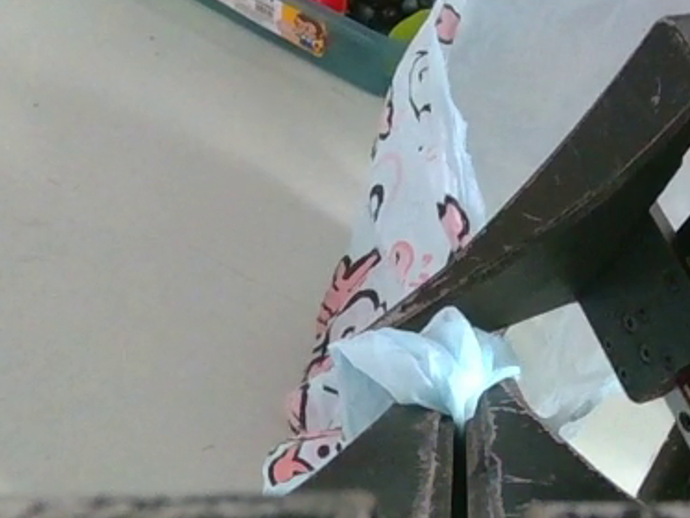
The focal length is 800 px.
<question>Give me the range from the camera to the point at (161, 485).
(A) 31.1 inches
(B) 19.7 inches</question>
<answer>B</answer>
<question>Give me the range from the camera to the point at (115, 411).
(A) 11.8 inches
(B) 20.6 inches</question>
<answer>B</answer>
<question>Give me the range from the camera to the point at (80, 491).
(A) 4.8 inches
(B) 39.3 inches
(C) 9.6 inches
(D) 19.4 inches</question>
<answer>D</answer>
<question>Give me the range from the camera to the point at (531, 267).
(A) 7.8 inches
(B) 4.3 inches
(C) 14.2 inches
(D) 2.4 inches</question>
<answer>A</answer>
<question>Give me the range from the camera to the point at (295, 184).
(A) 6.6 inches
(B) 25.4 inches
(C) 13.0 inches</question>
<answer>B</answer>
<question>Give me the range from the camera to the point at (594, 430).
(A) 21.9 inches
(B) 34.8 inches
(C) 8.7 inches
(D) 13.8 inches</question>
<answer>A</answer>
